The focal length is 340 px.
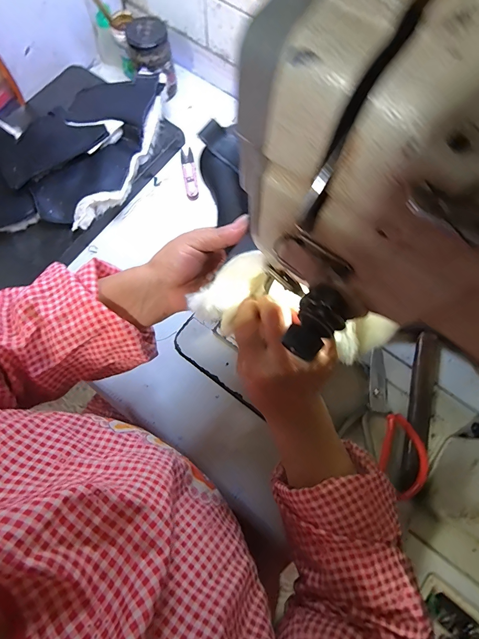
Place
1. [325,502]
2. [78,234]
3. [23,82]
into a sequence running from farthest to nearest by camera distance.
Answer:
[23,82]
[78,234]
[325,502]

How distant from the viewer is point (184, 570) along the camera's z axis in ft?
0.728

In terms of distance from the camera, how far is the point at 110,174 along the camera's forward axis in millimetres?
506

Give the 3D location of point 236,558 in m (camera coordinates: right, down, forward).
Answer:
(-0.002, 0.177, 0.249)

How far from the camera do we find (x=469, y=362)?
463mm

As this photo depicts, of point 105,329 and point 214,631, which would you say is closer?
point 214,631

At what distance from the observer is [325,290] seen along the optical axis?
0.154m

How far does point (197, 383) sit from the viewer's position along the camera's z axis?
46.5cm

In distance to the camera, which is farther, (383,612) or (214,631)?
(383,612)

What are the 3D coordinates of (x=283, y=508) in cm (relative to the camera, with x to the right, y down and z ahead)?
(3.8, 16.3, 29.1)

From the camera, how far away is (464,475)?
370 millimetres

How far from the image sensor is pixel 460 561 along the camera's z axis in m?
0.403

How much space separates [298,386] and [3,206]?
50.3cm

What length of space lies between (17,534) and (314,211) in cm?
20.1

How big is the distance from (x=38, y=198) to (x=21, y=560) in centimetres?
48.7

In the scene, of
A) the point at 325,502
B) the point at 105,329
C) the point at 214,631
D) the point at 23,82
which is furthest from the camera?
the point at 23,82

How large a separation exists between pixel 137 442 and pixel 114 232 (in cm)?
38.0

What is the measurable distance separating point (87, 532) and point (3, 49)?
2.224ft

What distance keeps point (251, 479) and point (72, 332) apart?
284 mm

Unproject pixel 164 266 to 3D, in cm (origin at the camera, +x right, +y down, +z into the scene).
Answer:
(-6.6, -4.7, 29.5)

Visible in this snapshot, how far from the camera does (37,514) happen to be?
174 mm

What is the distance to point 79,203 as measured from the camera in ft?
1.610

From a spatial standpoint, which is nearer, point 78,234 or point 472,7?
point 472,7
